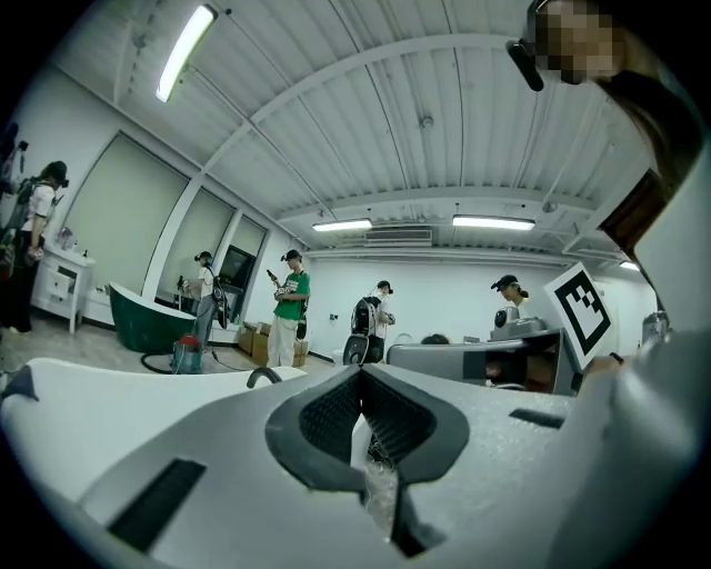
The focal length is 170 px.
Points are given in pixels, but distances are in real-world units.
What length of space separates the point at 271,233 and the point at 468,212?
4032 mm

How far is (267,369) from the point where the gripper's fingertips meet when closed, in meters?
0.384

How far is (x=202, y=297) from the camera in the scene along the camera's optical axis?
6.766 ft

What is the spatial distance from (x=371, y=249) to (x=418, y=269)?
1123 millimetres

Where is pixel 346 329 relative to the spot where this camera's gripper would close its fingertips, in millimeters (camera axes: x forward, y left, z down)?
(3696, 257, 1031)

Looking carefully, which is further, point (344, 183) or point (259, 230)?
point (259, 230)

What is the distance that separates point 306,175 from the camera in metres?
2.298

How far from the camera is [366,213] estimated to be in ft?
9.994

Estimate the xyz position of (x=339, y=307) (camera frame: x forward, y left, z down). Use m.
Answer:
(4.024, 0.422, 0.594)

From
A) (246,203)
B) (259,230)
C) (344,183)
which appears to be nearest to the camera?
(344,183)

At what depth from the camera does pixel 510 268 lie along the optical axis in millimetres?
2785

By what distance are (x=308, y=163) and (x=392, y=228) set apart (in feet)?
6.121

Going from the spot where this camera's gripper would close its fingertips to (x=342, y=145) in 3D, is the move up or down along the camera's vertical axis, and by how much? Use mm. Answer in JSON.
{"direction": "up", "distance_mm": 1755}

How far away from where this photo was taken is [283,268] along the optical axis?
4.000 meters

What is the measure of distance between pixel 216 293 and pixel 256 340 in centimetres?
104.7

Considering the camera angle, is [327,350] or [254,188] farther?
[327,350]

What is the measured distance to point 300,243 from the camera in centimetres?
445.6

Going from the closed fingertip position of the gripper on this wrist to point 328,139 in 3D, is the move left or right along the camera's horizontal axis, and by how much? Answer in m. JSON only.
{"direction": "left", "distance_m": 0.353}

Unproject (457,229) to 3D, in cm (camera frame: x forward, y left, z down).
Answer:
(286.4, -192.1, -102.4)

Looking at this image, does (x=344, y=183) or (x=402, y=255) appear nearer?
(x=344, y=183)

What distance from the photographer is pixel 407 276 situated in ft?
11.930

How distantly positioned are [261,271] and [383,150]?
328.6 cm

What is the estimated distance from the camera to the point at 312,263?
4737 mm

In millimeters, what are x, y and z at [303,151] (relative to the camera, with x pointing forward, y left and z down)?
(1866, 711, -1765)

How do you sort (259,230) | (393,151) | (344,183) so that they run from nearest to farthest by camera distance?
(393,151) < (344,183) < (259,230)

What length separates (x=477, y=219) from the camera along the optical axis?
1980 millimetres

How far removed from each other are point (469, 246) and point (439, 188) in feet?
6.129
